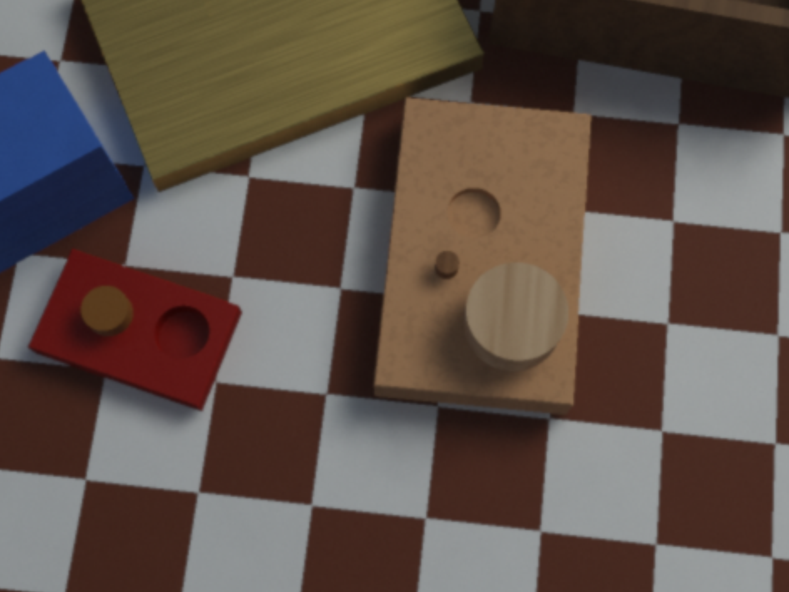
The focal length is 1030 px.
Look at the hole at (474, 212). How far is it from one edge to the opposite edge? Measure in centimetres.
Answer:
2
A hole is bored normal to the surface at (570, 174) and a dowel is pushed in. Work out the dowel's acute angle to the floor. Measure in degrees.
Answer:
90
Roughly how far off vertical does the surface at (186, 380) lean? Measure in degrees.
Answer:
90
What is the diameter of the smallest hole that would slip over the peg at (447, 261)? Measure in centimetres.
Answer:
1
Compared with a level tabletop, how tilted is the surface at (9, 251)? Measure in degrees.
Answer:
90
